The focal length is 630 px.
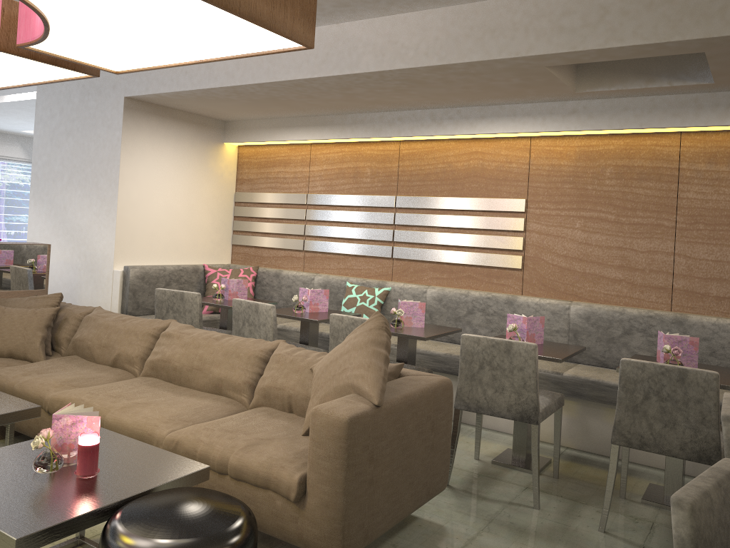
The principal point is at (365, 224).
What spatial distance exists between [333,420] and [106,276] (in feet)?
11.4

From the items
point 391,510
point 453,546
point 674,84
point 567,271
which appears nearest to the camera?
point 391,510

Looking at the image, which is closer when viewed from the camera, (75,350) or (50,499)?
(50,499)

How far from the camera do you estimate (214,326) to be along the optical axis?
17.1ft

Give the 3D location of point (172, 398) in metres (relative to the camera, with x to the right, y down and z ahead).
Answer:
(-0.91, 0.82, 2.96)

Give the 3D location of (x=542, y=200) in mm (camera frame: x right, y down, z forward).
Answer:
(1249, -165, 4442)

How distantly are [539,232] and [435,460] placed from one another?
2.24 m

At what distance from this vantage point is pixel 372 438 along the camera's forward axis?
7.20 ft

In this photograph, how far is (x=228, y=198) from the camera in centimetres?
597

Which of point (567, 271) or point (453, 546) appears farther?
point (567, 271)

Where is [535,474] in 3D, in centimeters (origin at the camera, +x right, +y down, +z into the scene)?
(79, 116, 294)

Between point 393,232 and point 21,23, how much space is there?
10.3 feet

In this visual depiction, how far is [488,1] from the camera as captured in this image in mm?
3344

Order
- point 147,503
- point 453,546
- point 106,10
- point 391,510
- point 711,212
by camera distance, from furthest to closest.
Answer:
point 711,212 → point 453,546 → point 391,510 → point 106,10 → point 147,503

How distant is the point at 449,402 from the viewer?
2723mm

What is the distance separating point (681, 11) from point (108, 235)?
422cm

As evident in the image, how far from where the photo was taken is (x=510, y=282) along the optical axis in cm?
454

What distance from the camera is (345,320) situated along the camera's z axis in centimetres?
351

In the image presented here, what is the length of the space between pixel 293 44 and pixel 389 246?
2.93 metres

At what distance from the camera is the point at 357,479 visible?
2.13m

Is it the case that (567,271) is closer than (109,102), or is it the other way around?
(567,271)

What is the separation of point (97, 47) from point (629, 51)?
7.89ft

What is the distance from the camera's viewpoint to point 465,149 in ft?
15.7
